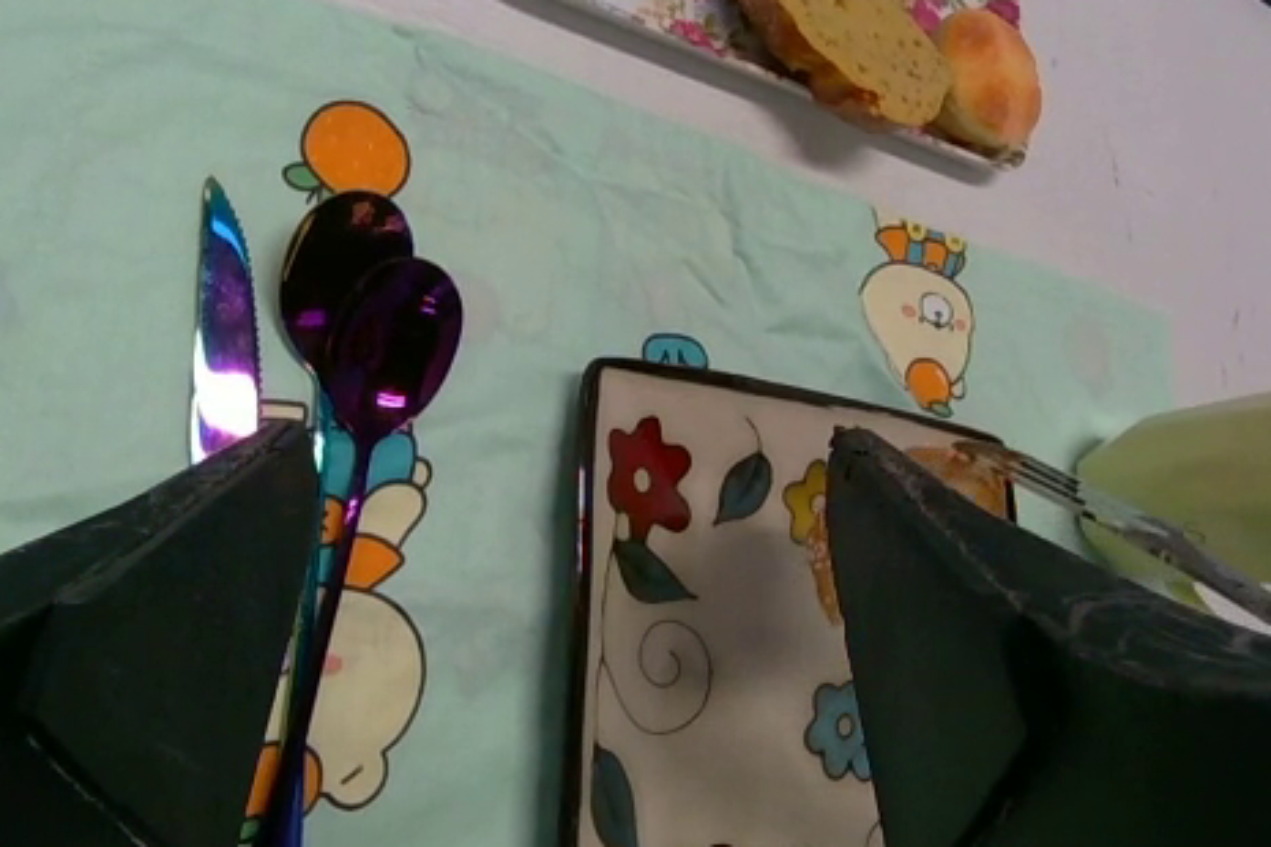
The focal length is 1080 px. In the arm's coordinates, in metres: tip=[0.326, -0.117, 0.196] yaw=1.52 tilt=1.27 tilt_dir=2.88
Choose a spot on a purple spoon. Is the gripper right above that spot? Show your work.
Purple spoon: pixel (375, 337)
Spot straight below the gripper: (212, 562)
Error right in the picture ≈ 0.032 m
Error up in the picture ≈ 0.065 m
Picture right, in the arm's axes = (cos(yaw), sin(yaw)) = (cos(1.52), sin(1.52)) = (0.051, 0.999)
Picture up, in the arm's axes = (-sin(yaw), cos(yaw)) = (-0.999, 0.051)
Move = error right × picture right + error up × picture up = 0.032 × (0.051, 0.999) + 0.065 × (-0.999, 0.051) = (-0.063, 0.035) m
Target = tip + move = (0.326, -0.117) + (-0.063, 0.035) = (0.263, -0.082) m
Distance to move = √((-0.063)² + 0.035²) = 0.072 m
Lined up (within 0.02 m)? 0.072 ≥ 0.02, so no
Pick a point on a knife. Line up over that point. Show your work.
Knife: pixel (225, 337)
Spot straight below the gripper: (212, 562)
Error right in the picture ≈ -0.005 m
Error up in the picture ≈ 0.063 m
Picture right, in the arm's axes = (cos(yaw), sin(yaw)) = (cos(1.52), sin(1.52)) = (0.051, 0.999)
Picture up, in the arm's axes = (-sin(yaw), cos(yaw)) = (-0.999, 0.051)
Move = error right × picture right + error up × picture up = -0.005 × (0.051, 0.999) + 0.063 × (-0.999, 0.051) = (-0.063, -0.002) m
Target = tip + move = (0.326, -0.117) + (-0.063, -0.002) = (0.263, -0.119) m
Distance to move = √((-0.063)² + (-0.002)²) = 0.063 m
Lined up before moving (within 0.02 m)? 0.063 ≥ 0.02, so no
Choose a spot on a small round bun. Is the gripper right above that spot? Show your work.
Small round bun: pixel (985, 75)
Spot straight below the gripper: (212, 562)
Error right in the picture ≈ 0.296 m
Error up in the picture ≈ 0.229 m
Picture right, in the arm's axes = (cos(yaw), sin(yaw)) = (cos(1.52), sin(1.52)) = (0.051, 0.999)
Picture up, in the arm's axes = (-sin(yaw), cos(yaw)) = (-0.999, 0.051)
Move = error right × picture right + error up × picture up = 0.296 × (0.051, 0.999) + 0.229 × (-0.999, 0.051) = (-0.214, 0.307) m
Target = tip + move = (0.326, -0.117) + (-0.214, 0.307) = (0.112, 0.190) m
Distance to move = √((-0.214)² + 0.307²) = 0.374 m
Lined up (within 0.02 m)? 0.374 ≥ 0.02, so no
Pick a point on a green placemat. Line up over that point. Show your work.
Green placemat: pixel (107, 127)
Spot straight below the gripper: (212, 562)
Error right in the picture ≈ -0.044 m
Error up in the picture ≈ 0.118 m
Picture right, in the arm's axes = (cos(yaw), sin(yaw)) = (cos(1.52), sin(1.52)) = (0.051, 0.999)
Picture up, in the arm's axes = (-sin(yaw), cos(yaw)) = (-0.999, 0.051)
Move = error right × picture right + error up × picture up = -0.044 × (0.051, 0.999) + 0.118 × (-0.999, 0.051) = (-0.120, -0.038) m
Target = tip + move = (0.326, -0.117) + (-0.120, -0.038) = (0.206, -0.155) m
Distance to move = √((-0.120)² + (-0.038)²) = 0.126 m
Lined up before moving (within 0.02 m)? 0.126 ≥ 0.02, so no
